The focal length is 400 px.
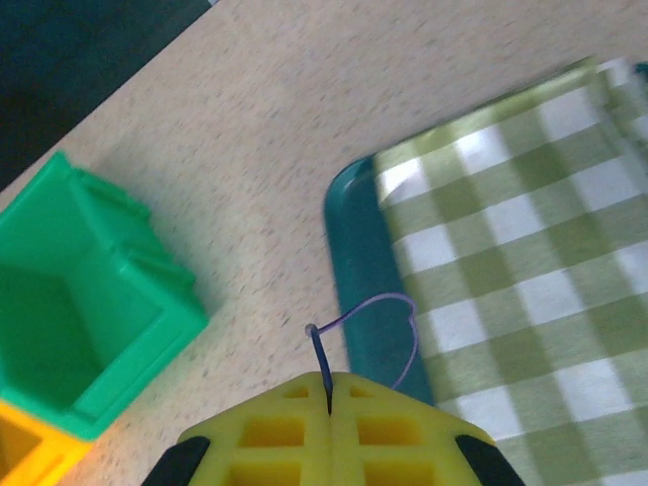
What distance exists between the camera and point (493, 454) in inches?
2.28

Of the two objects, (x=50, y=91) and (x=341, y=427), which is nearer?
(x=341, y=427)

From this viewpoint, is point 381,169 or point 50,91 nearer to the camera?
point 381,169

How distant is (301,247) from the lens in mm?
287

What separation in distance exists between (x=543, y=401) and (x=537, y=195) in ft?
0.365

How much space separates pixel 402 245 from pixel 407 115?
10.3cm

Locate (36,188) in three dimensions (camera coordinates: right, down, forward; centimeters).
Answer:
(-22.6, -4.6, 30.7)

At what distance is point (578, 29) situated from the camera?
0.837 ft

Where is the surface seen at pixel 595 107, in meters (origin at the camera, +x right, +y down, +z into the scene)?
(0.156, -0.080, 0.226)

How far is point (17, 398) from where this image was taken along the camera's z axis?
0.815 ft

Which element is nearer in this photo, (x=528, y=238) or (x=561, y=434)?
(x=561, y=434)

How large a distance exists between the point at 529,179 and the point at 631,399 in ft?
0.401

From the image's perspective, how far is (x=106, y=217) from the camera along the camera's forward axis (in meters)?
0.275

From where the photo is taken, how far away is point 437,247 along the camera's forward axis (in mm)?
237

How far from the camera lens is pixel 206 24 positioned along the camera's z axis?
41.4 centimetres

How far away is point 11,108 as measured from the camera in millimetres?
408

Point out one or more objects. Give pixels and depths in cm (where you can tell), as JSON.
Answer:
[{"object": "dark purple wire", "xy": [320, 354]}, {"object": "green checked cloth", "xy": [527, 233], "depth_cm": 22.2}, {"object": "green bin", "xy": [71, 304], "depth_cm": 35.0}]

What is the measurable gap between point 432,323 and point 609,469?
0.100 metres
